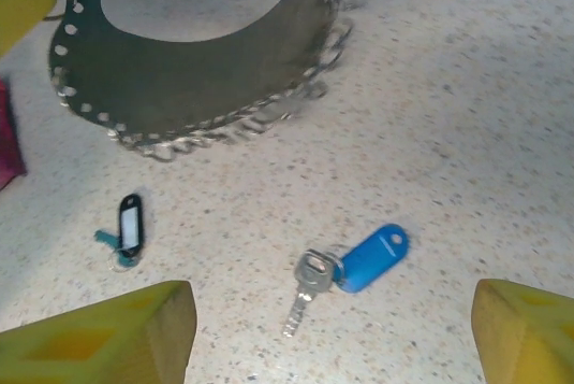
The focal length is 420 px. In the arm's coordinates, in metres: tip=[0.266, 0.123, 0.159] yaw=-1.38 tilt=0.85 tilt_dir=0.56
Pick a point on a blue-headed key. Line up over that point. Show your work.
Blue-headed key: pixel (373, 257)
Spot straight below the gripper: (438, 289)
Offset right in the picture ≈ -0.034 m
Offset up in the picture ≈ 0.018 m
Picture right, in the arm's axes = (cos(yaw), sin(yaw)) = (cos(-1.38), sin(-1.38)) = (0.190, -0.982)
Picture up, in the arm's axes = (-sin(yaw), cos(yaw)) = (0.982, 0.190)
Move = offset right × picture right + offset up × picture up = -0.034 × (0.190, -0.982) + 0.018 × (0.982, 0.190) = (0.011, 0.037) m
Target = tip + move = (0.266, 0.123) + (0.011, 0.037) = (0.277, 0.160) m
Distance to move = √(0.011² + 0.037²) = 0.039 m
Lined up already (within 0.02 m)? 0.039 ≥ 0.02, so no
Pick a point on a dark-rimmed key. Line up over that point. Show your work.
Dark-rimmed key: pixel (130, 227)
Spot straight below the gripper: (438, 289)
Offset right in the picture ≈ -0.223 m
Offset up in the picture ≈ 0.045 m
Picture right, in the arm's axes = (cos(yaw), sin(yaw)) = (cos(-1.38), sin(-1.38)) = (0.190, -0.982)
Picture up, in the arm's axes = (-sin(yaw), cos(yaw)) = (0.982, 0.190)
Move = offset right × picture right + offset up × picture up = -0.223 × (0.190, -0.982) + 0.045 × (0.982, 0.190) = (0.002, 0.228) m
Target = tip + move = (0.266, 0.123) + (0.002, 0.228) = (0.268, 0.351) m
Distance to move = √(0.002² + 0.228²) = 0.228 m
Lined up already (within 0.02 m)? 0.228 ≥ 0.02, so no
